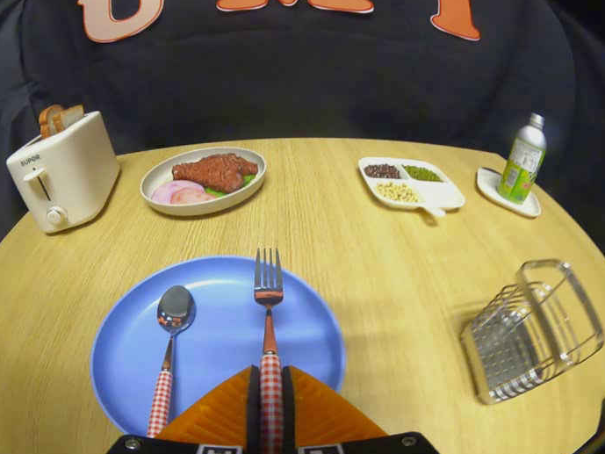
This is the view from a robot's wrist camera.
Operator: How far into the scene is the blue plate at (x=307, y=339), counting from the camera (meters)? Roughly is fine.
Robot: 0.21
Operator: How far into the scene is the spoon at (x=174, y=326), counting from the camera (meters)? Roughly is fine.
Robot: 0.21
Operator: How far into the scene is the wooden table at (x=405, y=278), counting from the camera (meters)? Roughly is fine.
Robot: 0.28
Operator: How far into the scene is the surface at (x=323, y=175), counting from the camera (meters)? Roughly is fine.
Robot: 0.47
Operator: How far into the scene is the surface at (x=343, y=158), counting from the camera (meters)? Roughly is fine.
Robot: 0.54
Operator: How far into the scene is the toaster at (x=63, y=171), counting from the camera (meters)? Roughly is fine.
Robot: 0.29
